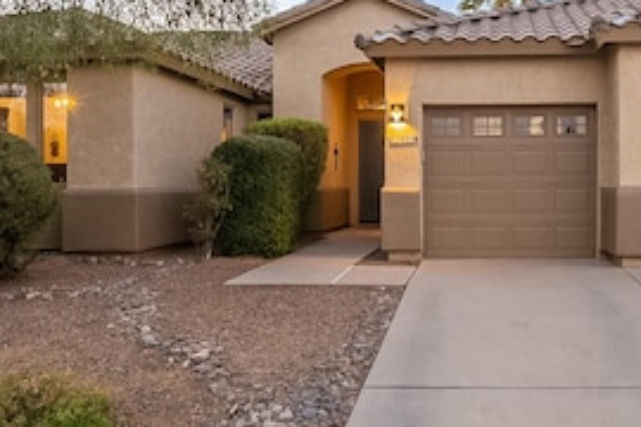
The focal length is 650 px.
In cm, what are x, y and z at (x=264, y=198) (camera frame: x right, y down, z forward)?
(-78, -27, 1067)

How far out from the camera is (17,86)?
11719 millimetres

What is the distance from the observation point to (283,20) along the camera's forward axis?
1453 centimetres

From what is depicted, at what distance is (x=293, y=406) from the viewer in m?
4.29

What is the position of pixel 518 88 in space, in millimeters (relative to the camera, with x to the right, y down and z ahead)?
(2930, -1834, 9056)

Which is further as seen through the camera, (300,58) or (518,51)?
(300,58)

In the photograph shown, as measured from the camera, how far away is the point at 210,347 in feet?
18.9

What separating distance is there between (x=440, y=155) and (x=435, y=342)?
4.67 m

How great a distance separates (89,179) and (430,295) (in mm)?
6345

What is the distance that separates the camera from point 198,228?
10718mm

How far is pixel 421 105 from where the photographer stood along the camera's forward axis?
30.8 ft

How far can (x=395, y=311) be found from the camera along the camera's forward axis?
21.5ft

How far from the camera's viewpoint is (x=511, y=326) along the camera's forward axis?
568 centimetres

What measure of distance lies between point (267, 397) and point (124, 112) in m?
7.47

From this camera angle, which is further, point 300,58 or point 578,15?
point 300,58

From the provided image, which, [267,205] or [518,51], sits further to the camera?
[267,205]

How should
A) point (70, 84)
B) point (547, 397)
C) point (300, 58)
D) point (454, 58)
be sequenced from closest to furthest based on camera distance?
1. point (547, 397)
2. point (454, 58)
3. point (70, 84)
4. point (300, 58)

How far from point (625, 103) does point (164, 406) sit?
22.7ft

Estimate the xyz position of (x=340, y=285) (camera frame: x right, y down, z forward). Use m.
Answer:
(0.31, 0.86, 7.99)

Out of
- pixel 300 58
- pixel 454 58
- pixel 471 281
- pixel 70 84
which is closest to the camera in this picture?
pixel 471 281

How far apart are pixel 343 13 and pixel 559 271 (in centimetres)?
901

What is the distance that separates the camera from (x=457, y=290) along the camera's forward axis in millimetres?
7301

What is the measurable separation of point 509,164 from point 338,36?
270 inches
